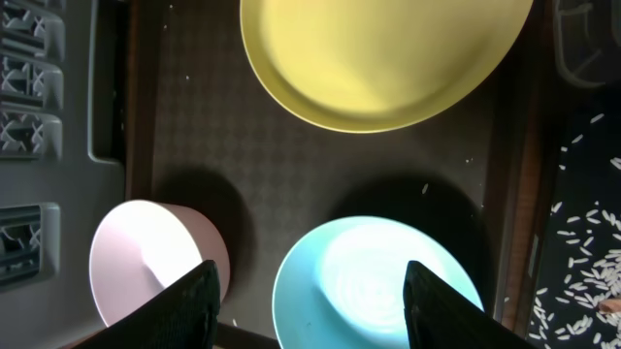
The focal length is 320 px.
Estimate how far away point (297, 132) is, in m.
0.24
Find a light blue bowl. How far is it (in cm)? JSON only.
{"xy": [328, 314], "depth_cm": 22.5}
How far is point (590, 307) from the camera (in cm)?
17.8
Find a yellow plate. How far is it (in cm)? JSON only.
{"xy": [365, 63], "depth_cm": 21.5}
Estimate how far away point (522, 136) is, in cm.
18.7
